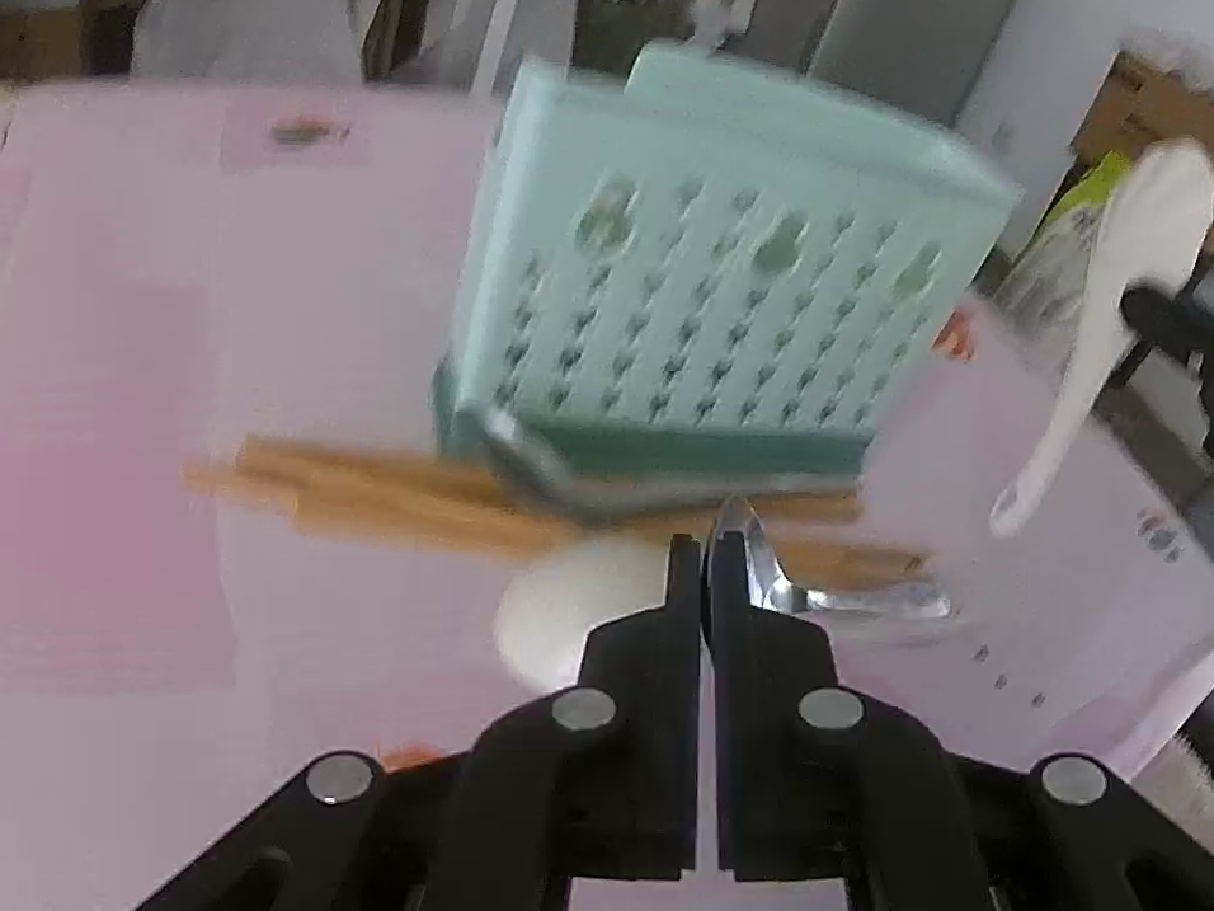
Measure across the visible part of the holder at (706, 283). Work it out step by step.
Real size: about 16.8 cm
Edge pixels: (641, 509), (786, 74)
Apparent size = sqrt((786 - 641)^2 + (509 - 74)^2) = 459 px
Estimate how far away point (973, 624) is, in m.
0.286
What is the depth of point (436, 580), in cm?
21.9
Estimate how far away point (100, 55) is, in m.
0.945
